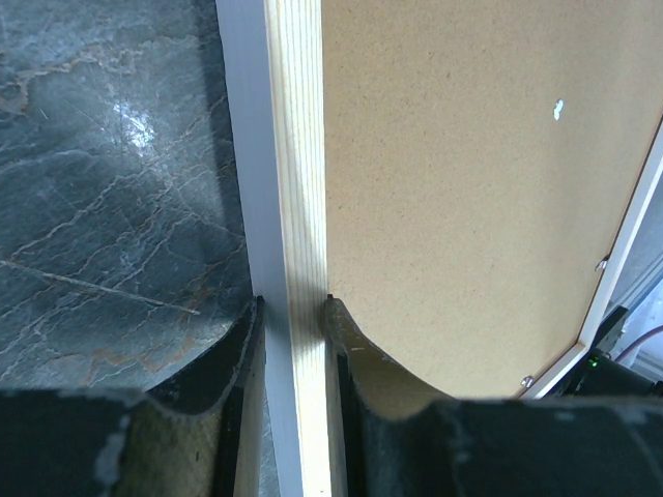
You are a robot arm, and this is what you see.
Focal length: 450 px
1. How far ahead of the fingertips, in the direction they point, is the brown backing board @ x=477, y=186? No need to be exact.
About 7 centimeters
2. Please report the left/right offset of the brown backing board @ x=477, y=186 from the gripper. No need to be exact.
Right by 8 centimeters
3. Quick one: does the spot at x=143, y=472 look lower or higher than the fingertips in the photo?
Lower
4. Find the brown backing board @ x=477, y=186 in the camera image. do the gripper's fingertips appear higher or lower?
Lower
